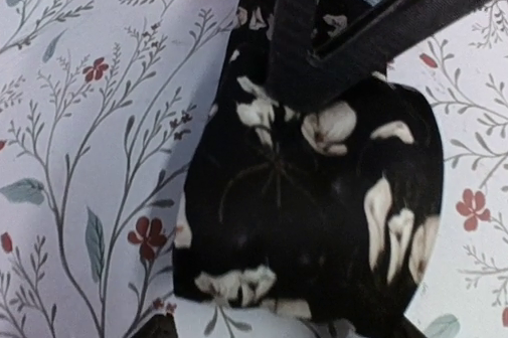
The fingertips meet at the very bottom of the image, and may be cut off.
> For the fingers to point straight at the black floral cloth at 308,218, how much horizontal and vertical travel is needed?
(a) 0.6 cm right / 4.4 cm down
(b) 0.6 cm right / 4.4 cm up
b
